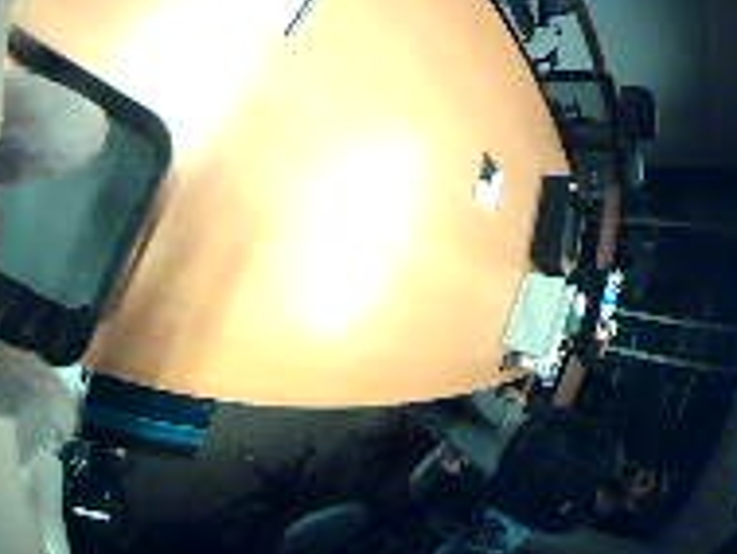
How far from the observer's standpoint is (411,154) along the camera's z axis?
0.62m

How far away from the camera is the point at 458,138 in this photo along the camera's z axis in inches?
28.80

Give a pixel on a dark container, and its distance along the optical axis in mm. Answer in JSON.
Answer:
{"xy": [83, 197], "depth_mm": 257}

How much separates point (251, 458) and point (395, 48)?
1.97 m

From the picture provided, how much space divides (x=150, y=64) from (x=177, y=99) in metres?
0.07

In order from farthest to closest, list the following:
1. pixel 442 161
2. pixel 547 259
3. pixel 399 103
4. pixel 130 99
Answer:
pixel 547 259, pixel 442 161, pixel 399 103, pixel 130 99

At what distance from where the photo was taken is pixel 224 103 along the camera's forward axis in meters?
0.34

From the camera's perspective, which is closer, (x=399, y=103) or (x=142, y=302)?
(x=142, y=302)

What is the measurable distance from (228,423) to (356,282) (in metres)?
1.25

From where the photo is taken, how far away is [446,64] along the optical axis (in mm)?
644

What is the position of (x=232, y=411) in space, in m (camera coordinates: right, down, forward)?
(-0.644, 0.709, 1.339)

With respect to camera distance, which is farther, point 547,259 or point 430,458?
point 430,458

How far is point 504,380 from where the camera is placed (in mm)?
1437

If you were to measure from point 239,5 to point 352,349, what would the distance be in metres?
0.70

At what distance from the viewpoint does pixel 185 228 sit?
36.5 cm

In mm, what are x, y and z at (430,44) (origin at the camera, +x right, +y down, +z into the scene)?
(187, -575, 593)

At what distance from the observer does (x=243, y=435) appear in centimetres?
141.7

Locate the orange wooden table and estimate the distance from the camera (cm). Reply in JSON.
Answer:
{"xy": [364, 118], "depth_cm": 51.7}

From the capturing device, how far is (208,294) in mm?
416
